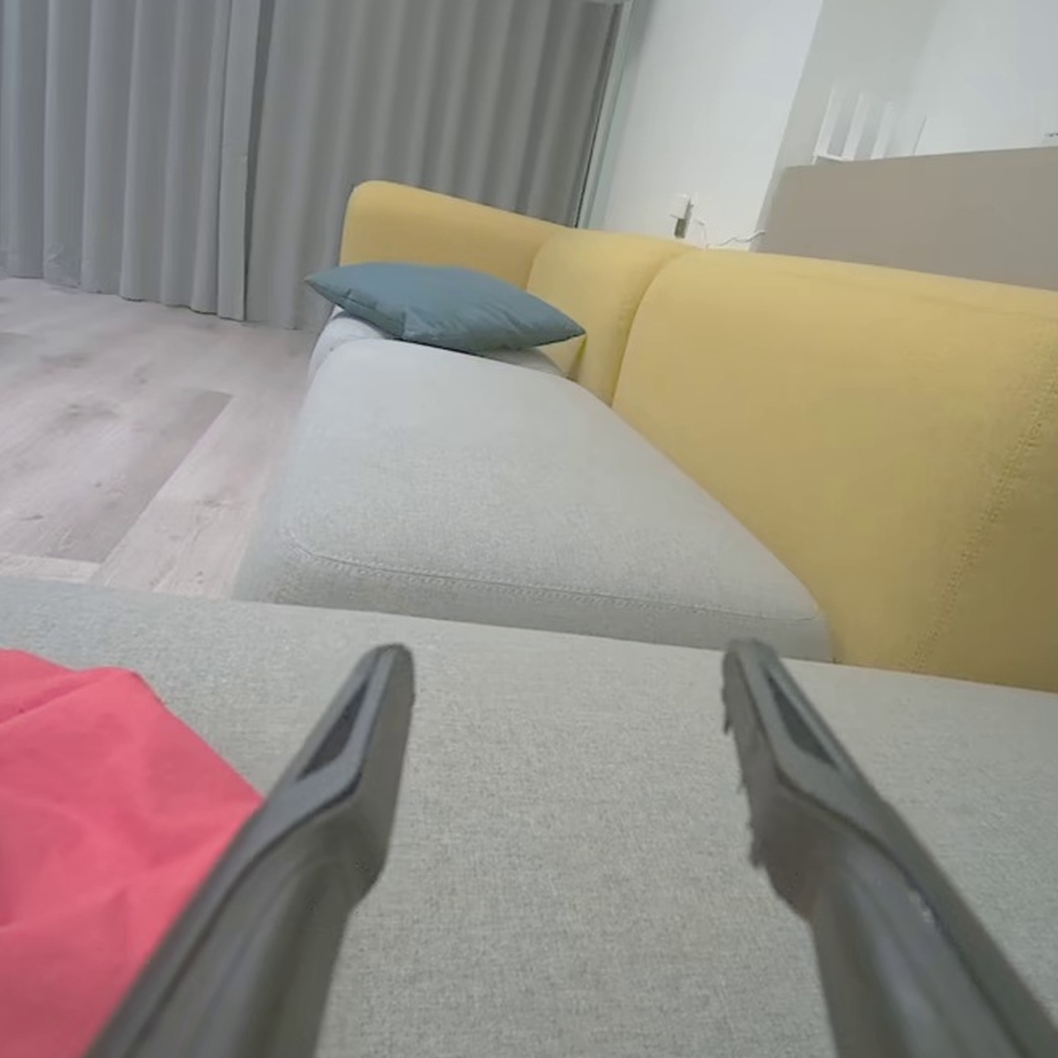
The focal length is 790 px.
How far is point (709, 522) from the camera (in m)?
0.913
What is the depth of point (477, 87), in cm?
330.4
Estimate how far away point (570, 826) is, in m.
0.328
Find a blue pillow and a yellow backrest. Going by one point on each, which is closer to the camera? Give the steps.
Blue pillow: at (451, 308), depth ~ 167.1 cm
Yellow backrest: at (973, 440), depth ~ 70.1 cm
Comparison: 70.1 < 167.1
Closer: yellow backrest
